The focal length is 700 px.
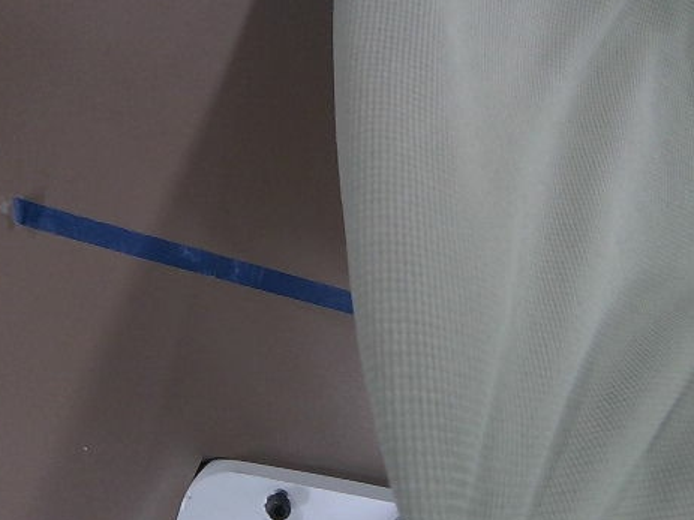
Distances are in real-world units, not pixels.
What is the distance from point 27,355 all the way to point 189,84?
129 mm

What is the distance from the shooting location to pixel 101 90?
28.0cm

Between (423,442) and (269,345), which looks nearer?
(423,442)

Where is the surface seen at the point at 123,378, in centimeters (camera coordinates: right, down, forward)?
(-9.3, 4.9, 30.0)

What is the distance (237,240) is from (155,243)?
3.3cm

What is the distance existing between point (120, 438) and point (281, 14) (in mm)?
191

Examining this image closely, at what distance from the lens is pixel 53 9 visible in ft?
0.900

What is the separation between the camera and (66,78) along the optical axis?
0.278 m

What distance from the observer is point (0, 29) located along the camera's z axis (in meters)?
0.272

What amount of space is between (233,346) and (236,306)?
0.018m

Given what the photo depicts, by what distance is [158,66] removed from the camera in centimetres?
28.3

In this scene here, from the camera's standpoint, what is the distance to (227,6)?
0.285 m

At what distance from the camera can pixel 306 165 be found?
0.299 metres

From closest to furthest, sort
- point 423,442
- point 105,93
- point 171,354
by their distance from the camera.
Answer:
point 423,442
point 105,93
point 171,354

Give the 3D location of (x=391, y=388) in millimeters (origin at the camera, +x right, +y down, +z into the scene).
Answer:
(10, 28, 152)

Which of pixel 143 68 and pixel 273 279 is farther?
pixel 273 279

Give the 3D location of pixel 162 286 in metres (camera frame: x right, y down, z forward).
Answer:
(-0.077, 0.011, 0.296)

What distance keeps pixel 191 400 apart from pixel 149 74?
5.42 inches

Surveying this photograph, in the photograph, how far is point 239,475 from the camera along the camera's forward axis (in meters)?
0.299

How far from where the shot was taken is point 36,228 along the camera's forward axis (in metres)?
0.284

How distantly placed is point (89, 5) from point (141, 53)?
1.03 inches

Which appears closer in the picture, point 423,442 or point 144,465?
point 423,442

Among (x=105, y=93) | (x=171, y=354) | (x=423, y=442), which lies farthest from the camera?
(x=171, y=354)
